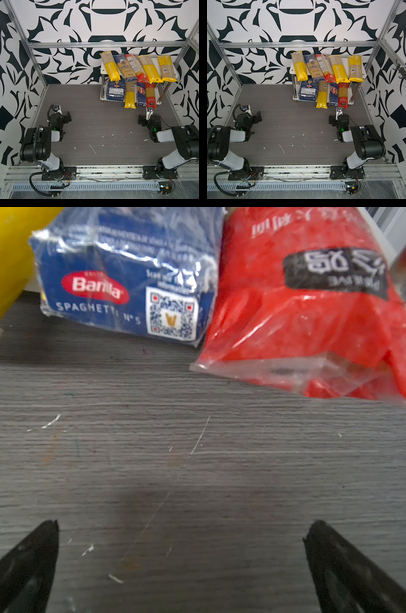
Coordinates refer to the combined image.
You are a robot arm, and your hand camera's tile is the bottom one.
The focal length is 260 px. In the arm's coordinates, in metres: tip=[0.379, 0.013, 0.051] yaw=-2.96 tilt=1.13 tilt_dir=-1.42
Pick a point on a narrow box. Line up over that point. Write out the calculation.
Narrow box: at (128, 274)
Going straight down, the gripper lands at: (177, 550)
Offset right in the picture ≈ -0.022 m
Offset up in the picture ≈ 0.066 m
Picture right, in the arm's axes = (cos(yaw), sin(yaw)) = (cos(-2.96), sin(-2.96)) = (-0.984, -0.181)
Picture up, in the arm's axes = (-sin(yaw), cos(yaw)) = (0.181, -0.984)
Move = offset right × picture right + offset up × picture up = -0.022 × (-0.984, -0.181) + 0.066 × (0.181, -0.984) = (0.034, -0.061) m
Goal = tip + move = (0.379, 0.013) + (0.034, -0.061) = (0.413, -0.048) m
Distance to move = √(0.034² + (-0.061)²) = 0.070 m
Lined up to begin with (within 0.02 m)? 0.070 ≥ 0.02, so no
